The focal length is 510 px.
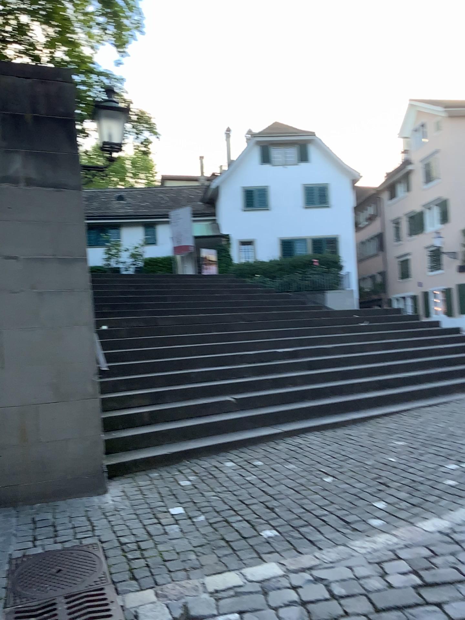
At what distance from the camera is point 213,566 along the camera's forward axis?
283cm

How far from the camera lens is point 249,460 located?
4.57m

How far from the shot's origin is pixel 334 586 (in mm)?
2541

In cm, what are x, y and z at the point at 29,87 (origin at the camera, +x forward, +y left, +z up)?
(418, 164, 175)

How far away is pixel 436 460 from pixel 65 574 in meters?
2.95

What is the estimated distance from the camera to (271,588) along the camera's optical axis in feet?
8.44

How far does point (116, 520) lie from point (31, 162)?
282cm

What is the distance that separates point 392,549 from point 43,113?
405cm

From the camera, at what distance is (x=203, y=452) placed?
4.78m

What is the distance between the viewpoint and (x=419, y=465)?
13.7 feet

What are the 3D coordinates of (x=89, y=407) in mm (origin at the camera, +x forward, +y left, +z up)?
(4129, 1138, -831)

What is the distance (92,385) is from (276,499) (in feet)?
5.54

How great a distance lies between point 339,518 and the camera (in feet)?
11.1

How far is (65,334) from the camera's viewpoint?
4.12m

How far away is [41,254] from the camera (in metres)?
4.12

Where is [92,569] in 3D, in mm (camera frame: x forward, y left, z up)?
(2826, 766, -1460)

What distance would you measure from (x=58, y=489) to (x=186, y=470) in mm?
1056
